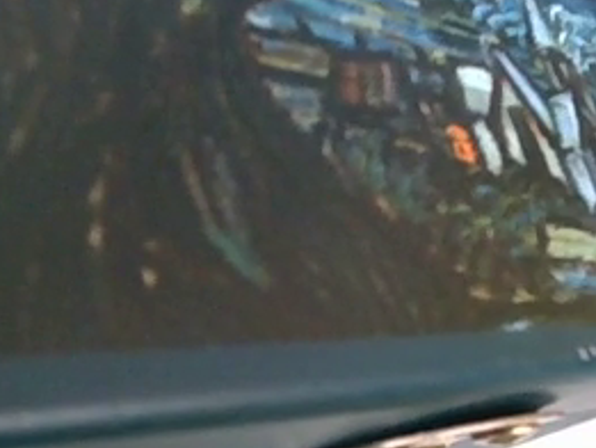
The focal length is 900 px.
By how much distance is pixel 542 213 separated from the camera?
71 mm

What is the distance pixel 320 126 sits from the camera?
0.200ft

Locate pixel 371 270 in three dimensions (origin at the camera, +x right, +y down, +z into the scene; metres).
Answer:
(0.005, 0.003, 0.058)

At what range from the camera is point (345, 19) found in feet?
0.221

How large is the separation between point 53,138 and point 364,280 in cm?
2.1

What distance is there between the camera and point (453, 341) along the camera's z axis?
0.060 metres

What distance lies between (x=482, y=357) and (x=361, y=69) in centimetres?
2.2

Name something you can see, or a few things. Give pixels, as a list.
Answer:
- metal hasp [450,442]

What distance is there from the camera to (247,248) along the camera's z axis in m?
0.053

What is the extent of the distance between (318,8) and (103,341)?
32 mm

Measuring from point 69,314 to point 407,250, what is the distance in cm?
2.5

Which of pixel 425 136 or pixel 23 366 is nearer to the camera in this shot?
pixel 23 366

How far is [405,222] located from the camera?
62 mm

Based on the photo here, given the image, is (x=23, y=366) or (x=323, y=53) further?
(x=323, y=53)

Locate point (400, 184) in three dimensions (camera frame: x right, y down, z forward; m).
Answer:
(0.007, -0.003, 0.063)

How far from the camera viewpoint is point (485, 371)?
61mm

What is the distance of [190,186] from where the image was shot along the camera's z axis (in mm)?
52
